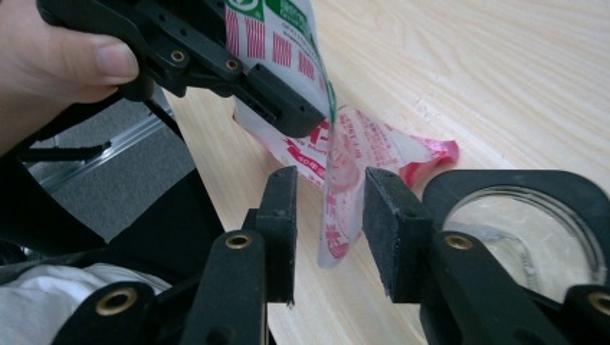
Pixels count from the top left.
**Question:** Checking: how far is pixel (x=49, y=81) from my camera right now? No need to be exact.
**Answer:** 16 cm.

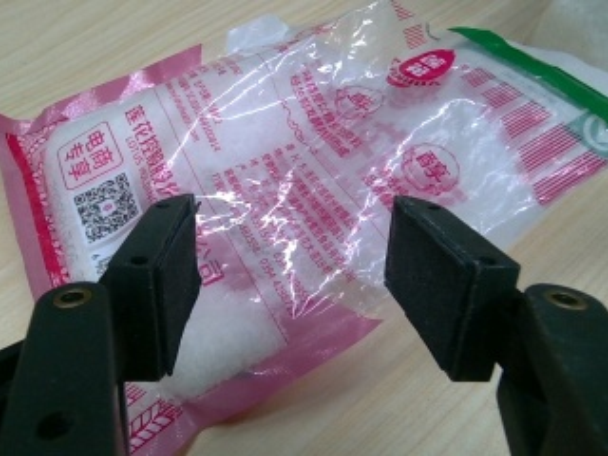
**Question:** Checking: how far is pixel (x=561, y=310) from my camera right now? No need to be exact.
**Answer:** 7 cm.

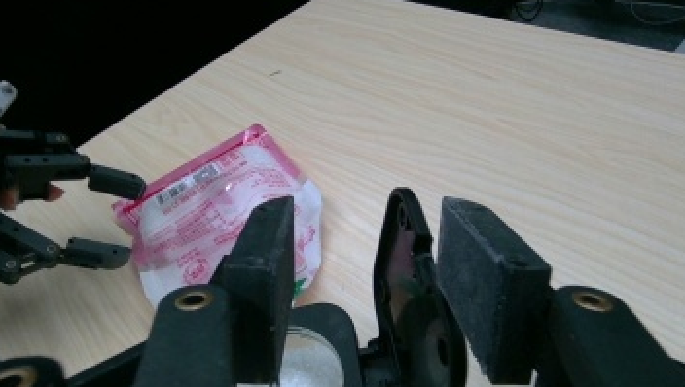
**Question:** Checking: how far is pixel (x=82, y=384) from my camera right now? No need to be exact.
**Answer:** 6 cm.

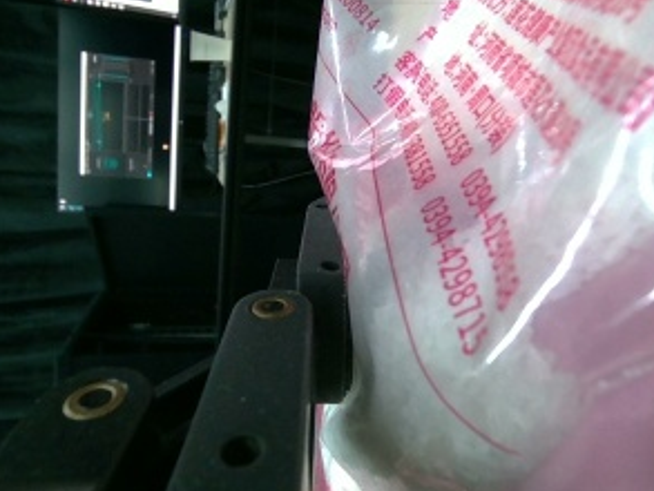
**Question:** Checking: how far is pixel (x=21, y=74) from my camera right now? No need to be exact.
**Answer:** 189 cm.

